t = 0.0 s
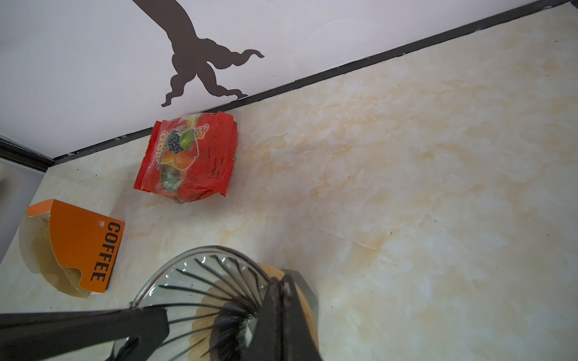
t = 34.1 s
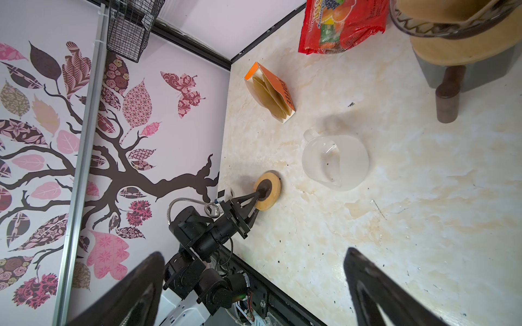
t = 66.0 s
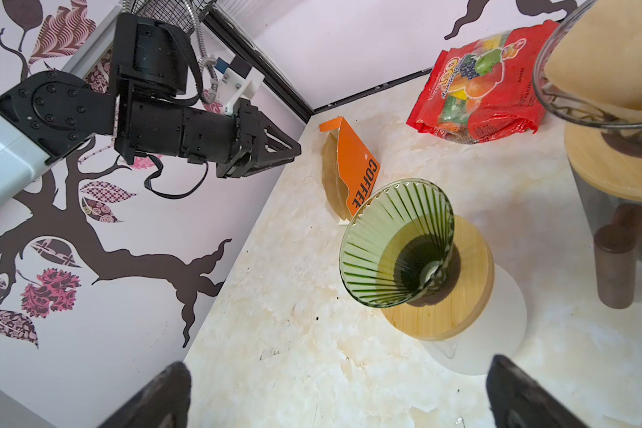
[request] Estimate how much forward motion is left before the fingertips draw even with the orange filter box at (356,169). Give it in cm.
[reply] 38.5 centimetres
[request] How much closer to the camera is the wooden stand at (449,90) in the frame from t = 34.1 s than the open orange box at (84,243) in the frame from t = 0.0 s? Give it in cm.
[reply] 11.4 centimetres
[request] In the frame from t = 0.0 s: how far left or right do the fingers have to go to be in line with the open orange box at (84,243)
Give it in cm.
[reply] left: 29.9 centimetres
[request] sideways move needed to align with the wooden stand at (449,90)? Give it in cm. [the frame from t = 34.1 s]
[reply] right: 21.5 centimetres
